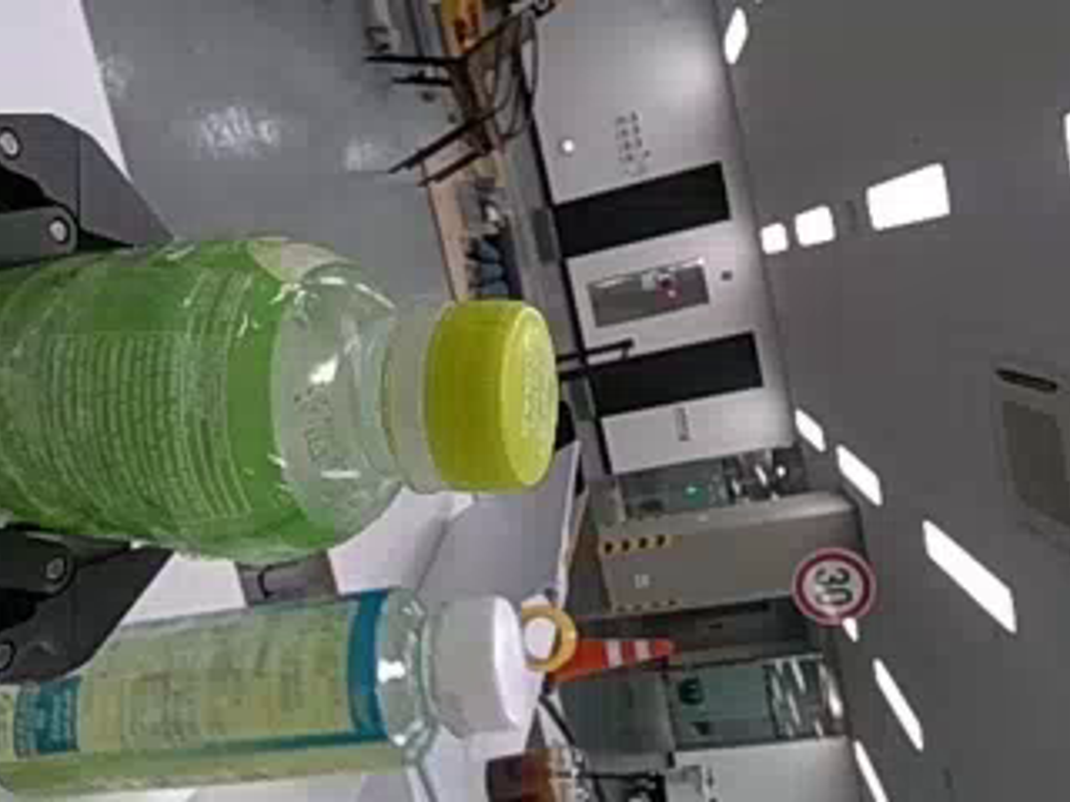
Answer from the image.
In the image, the round red-rimmed sign is, relative to the green bottle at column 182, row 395, on the right.
In this shot, the vertical image direction of the round red-rimmed sign with respect to the green bottle is down.
The depth of the green bottle relative to the round red-rimmed sign, from the camera's perspective: closer.
